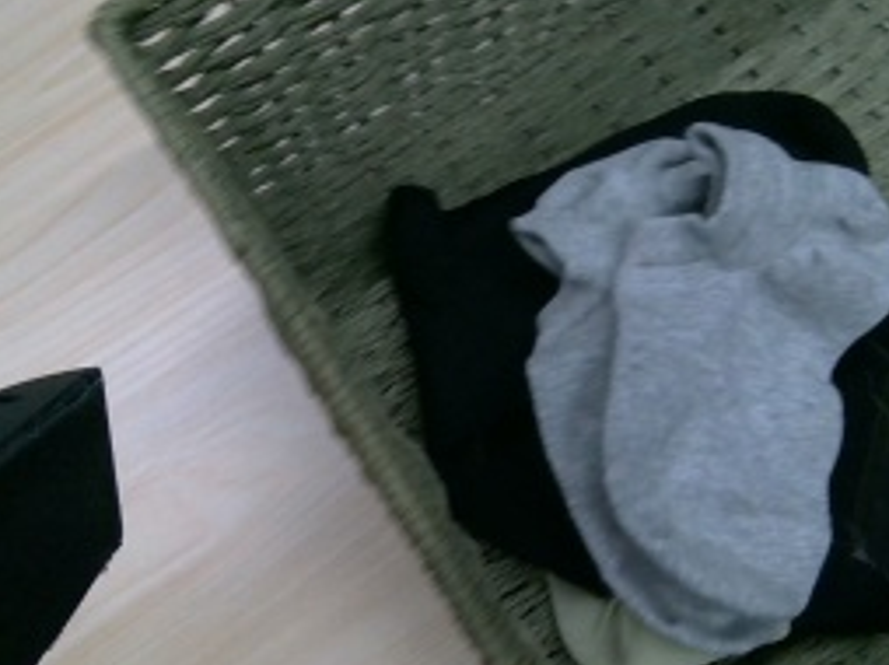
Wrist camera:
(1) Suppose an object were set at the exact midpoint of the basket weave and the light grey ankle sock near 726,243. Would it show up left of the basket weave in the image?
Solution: no
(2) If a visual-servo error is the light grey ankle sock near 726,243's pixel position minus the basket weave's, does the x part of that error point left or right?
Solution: right
